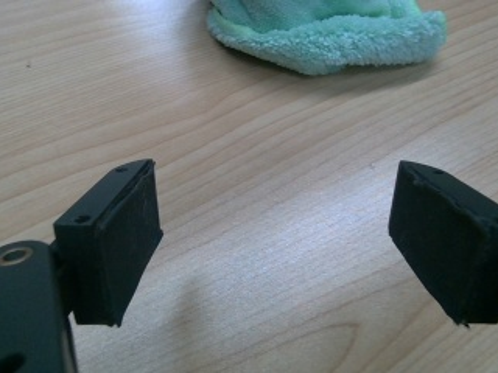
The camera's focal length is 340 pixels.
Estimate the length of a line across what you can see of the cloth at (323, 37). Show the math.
True size ≈ 12.8 cm
Edges: (213, 37), (445, 37)
Apparent size = 445 - 213 = 232 px
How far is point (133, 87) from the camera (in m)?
0.186
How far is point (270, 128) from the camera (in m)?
0.169
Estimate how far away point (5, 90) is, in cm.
18.6
